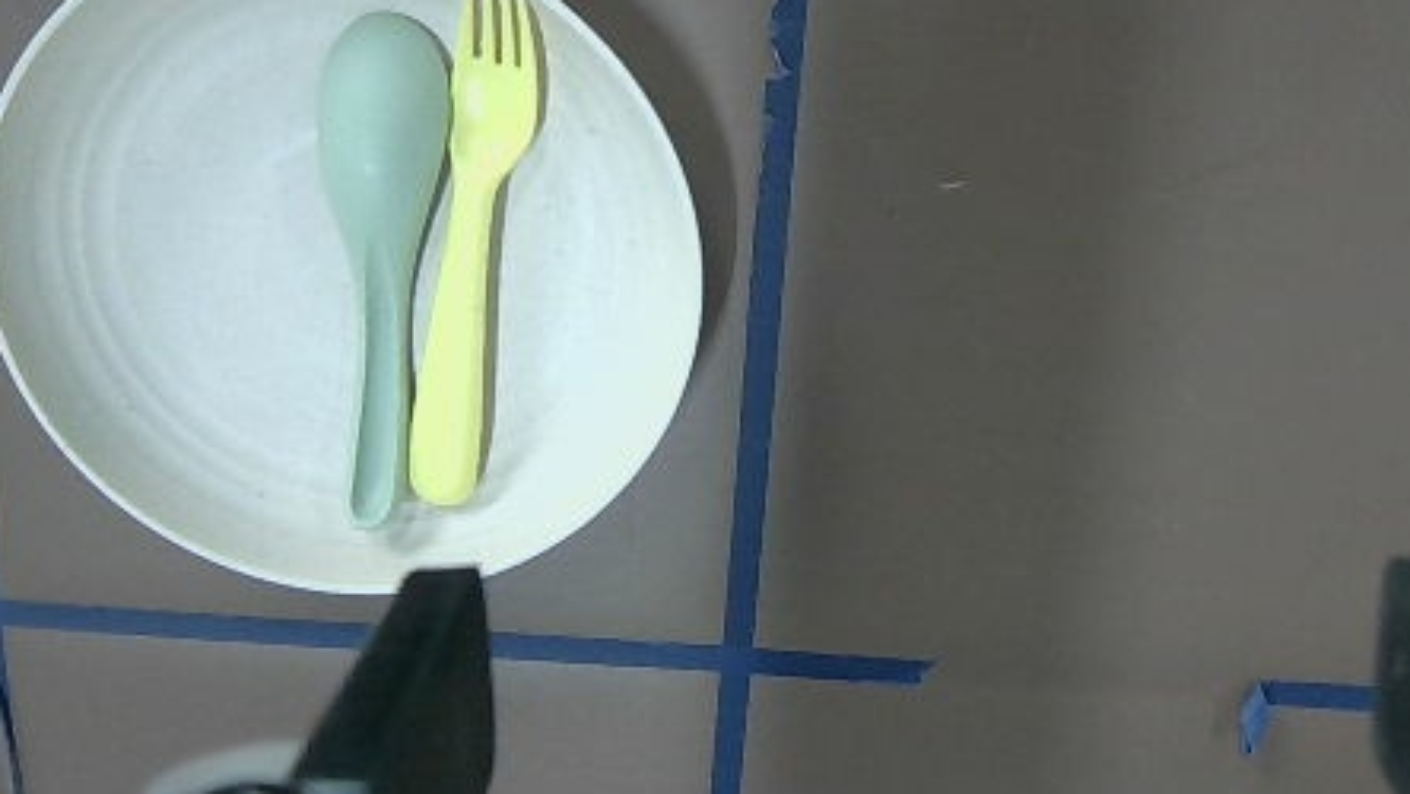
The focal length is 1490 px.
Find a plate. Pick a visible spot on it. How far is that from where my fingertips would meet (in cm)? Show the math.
Where the fingertips would meet: at (929, 600), depth ≈ 15.9 cm
Plate: at (166, 284), depth ≈ 43.2 cm
Forward = object depth − fingertip depth = 43.2 − 15.9 = 27.3 cm
Right of the fingertips ≈ -20.2 cm
Down from the fingertips ≈ -2.6 cm
Total distance = √(forward² + right² + down²) = √(27.3² + (-20.2)² + (-2.6)²) = 34.1 cm
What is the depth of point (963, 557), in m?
0.464
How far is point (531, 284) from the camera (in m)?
0.433
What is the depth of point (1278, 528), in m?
0.462
